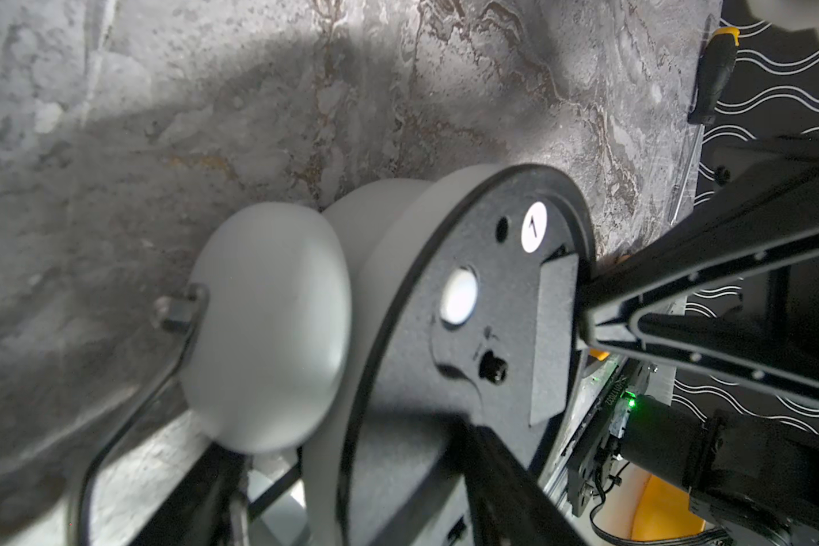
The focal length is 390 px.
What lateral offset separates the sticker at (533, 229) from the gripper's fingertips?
Best guess: 1.8 in to the right.
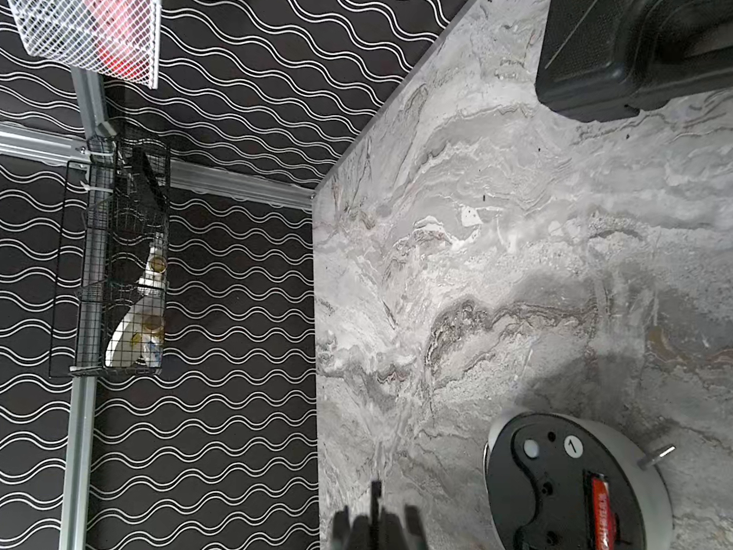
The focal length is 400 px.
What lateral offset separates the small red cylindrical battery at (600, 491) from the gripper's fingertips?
Best guess: 5.4 in to the right.
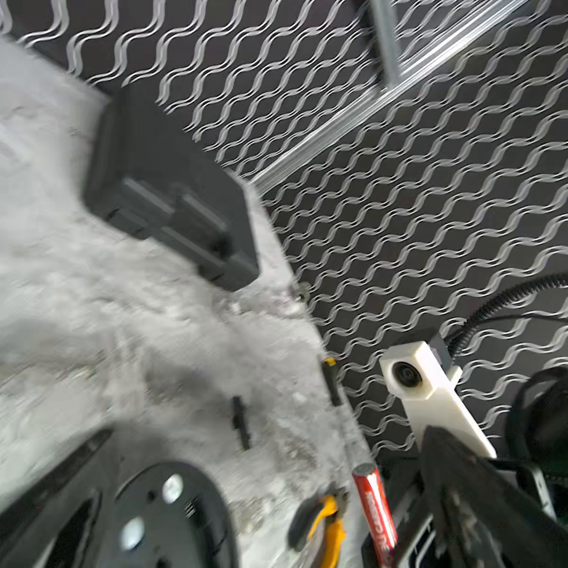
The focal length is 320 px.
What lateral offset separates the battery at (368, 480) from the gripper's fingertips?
Best guess: 2.2 in to the right.
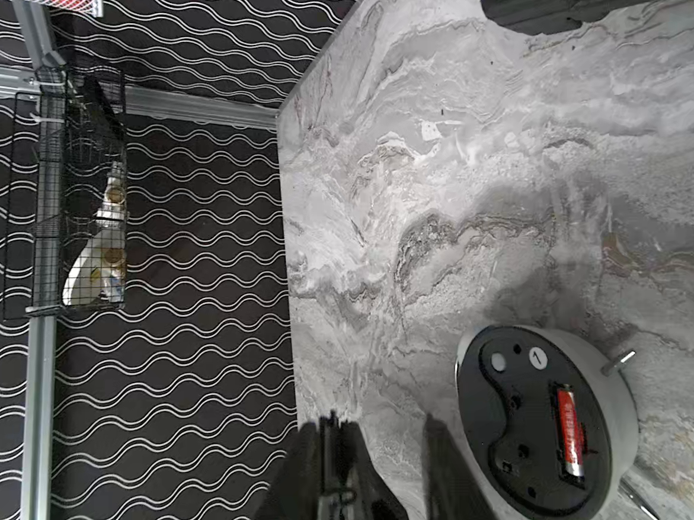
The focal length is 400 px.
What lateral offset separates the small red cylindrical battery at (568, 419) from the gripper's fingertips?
Best guess: 4.7 in to the right.
